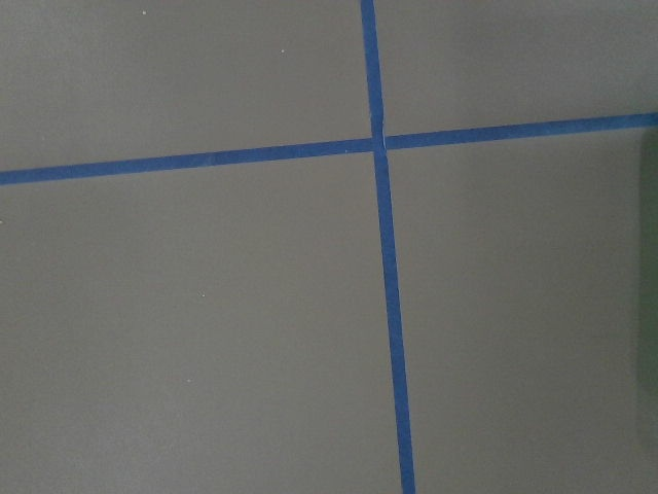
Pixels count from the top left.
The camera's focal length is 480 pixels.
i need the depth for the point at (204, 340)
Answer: roughly 351 millimeters
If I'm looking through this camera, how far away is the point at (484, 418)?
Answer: roughly 350 millimeters
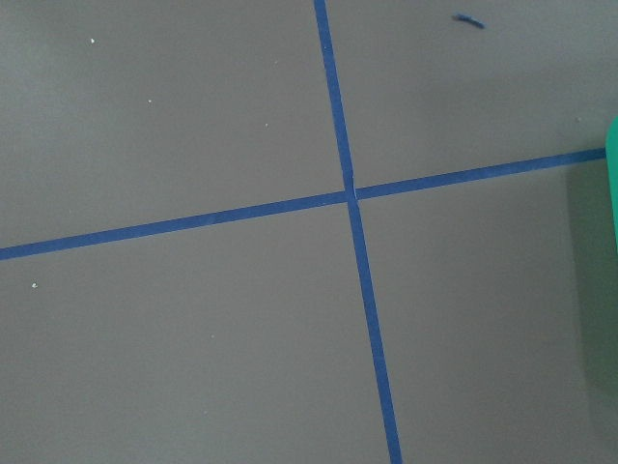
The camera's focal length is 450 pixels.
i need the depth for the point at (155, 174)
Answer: roughly 392 millimeters
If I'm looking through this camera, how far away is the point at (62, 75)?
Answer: roughly 399 millimeters
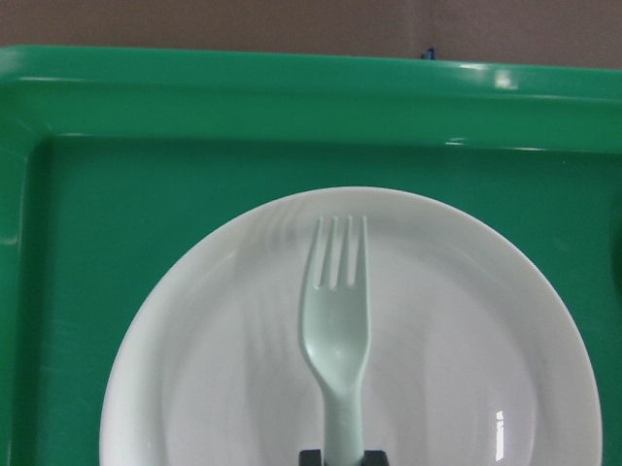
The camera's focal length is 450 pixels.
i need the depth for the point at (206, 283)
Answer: roughly 186 millimeters
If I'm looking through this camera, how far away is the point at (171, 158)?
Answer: roughly 205 millimeters
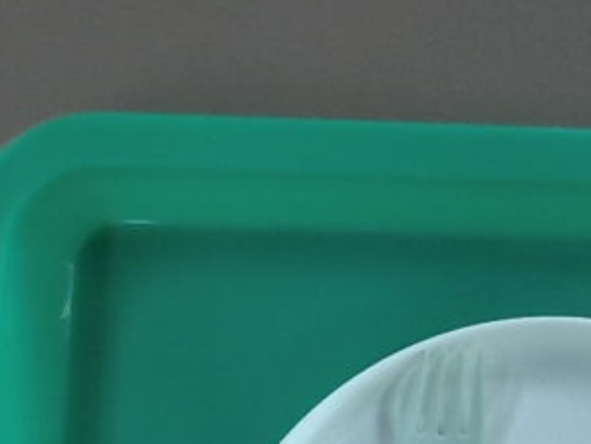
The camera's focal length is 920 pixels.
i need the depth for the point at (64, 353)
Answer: roughly 259 millimeters
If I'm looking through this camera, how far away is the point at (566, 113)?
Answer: roughly 273 millimeters
